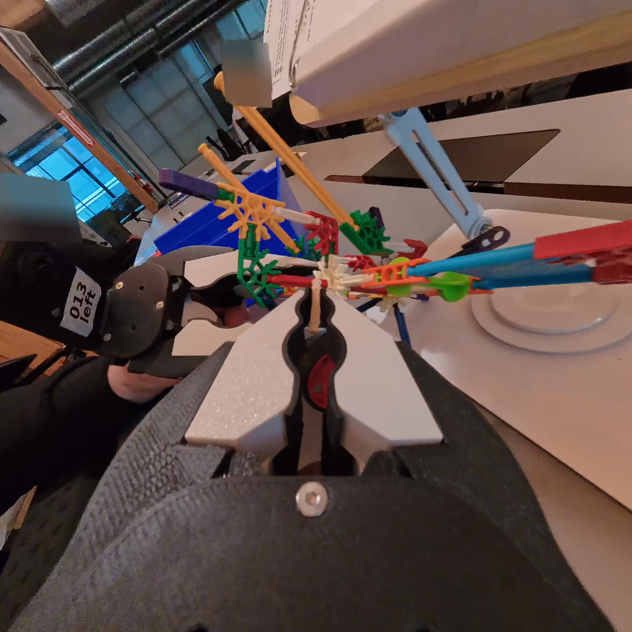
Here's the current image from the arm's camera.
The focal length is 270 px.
Q: Compute the depth of the surface at (315, 414) in camera coordinates. Use mm. A rough figure will do.
A: approx. 213 millimetres
Q: What's the z-distance of the red connector @ (319, 381) from the camera? Use mm. A rough figure will do.
A: approx. 153 millimetres
Q: What is the true 3D distance from the short cream rod @ (314, 313) to the red connector @ (319, 381)? Use mm. A rough figure will do.
A: approx. 44 millimetres
Q: Distance of the surface at (50, 255) from the lens? Use mm. A rough figure will do.
A: approx. 146 millimetres
Q: Please report the distance between the lens and the short cream rod @ (314, 313). Use mm. A rough figure will do.
A: approx. 131 millimetres
